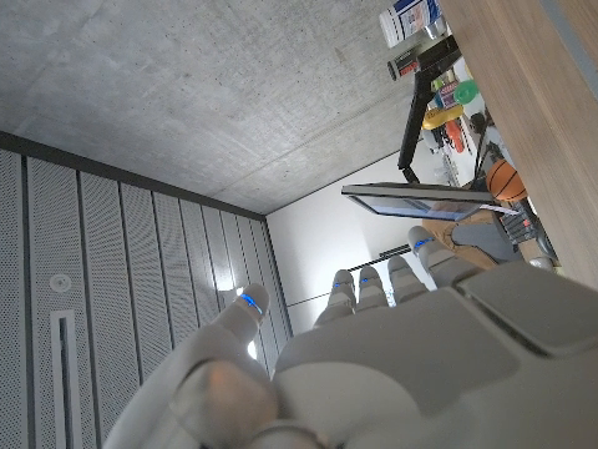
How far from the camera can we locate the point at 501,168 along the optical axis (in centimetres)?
74.6

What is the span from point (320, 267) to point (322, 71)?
1.61m

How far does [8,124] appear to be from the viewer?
1151 millimetres

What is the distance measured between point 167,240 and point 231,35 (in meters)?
1.14

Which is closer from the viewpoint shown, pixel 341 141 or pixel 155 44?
pixel 155 44

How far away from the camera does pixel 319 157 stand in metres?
2.14

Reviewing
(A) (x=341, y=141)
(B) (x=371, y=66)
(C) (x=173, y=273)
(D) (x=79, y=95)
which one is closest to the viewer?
(D) (x=79, y=95)

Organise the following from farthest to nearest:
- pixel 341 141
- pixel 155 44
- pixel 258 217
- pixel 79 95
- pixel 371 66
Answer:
pixel 258 217, pixel 341 141, pixel 371 66, pixel 79 95, pixel 155 44

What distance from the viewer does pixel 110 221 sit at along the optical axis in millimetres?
1455

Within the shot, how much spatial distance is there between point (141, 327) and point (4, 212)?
698mm

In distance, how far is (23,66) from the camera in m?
0.97

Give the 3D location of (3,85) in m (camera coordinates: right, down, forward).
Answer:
(-1.044, -0.448, 1.010)

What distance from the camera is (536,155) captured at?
16.43 inches

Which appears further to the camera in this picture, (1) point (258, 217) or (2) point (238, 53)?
(1) point (258, 217)

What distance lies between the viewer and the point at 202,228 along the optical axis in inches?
80.25

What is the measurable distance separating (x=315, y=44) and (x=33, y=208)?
1.36 meters

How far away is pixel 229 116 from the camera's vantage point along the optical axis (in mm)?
1477

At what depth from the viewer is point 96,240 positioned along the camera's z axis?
135.8 centimetres

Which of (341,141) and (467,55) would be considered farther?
(341,141)

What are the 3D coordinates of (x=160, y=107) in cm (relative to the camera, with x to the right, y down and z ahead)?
(-63.8, -48.9, 130.3)

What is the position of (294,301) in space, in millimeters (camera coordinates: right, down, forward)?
(-40, 686, 2638)

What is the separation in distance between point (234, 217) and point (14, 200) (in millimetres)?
1447

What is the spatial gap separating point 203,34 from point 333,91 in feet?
2.35
